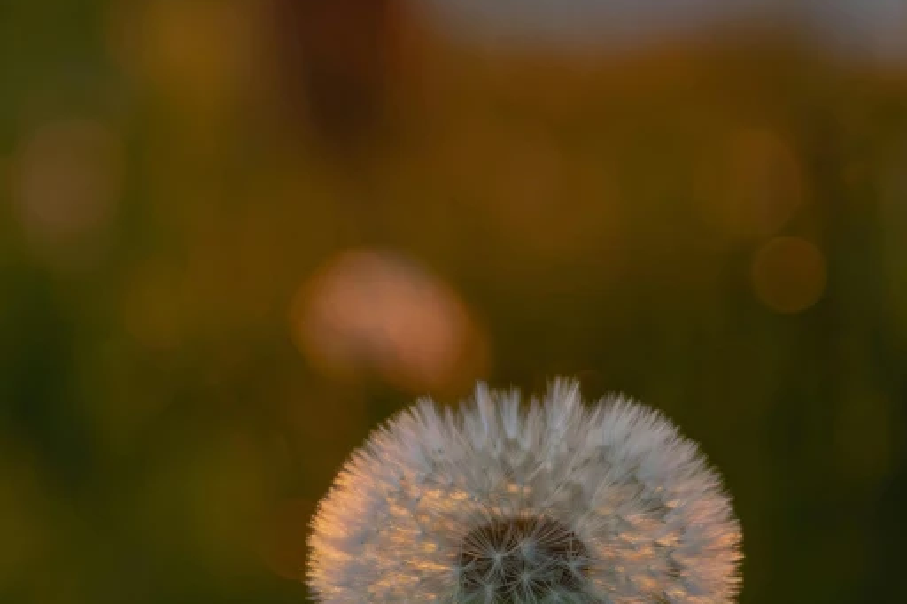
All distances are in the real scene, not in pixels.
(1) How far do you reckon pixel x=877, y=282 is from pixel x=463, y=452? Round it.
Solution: 27 centimetres
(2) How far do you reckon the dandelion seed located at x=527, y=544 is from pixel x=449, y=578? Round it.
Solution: 1 centimetre
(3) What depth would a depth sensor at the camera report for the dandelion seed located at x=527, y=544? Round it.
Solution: 24 centimetres
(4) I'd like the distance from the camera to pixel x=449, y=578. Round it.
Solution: 25 centimetres
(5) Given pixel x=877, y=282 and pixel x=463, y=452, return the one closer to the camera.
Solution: Pixel x=463, y=452
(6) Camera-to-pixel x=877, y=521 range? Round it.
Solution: 47 centimetres
